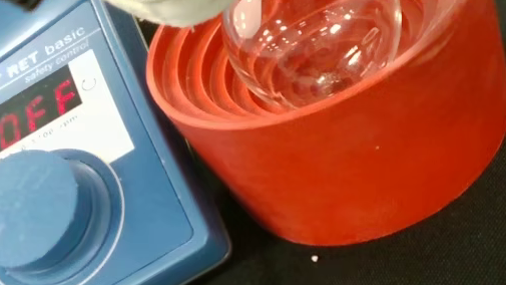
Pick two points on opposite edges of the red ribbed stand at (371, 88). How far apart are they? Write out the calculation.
Physical size ≈ 8.2 cm
Edges: (206, 161), (499, 33)
Size in pixels = √((499 − 206)² + (161 − 33)²) = 320 px
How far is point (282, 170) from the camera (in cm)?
14.6
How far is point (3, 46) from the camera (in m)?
0.193
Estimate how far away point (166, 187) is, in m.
0.159
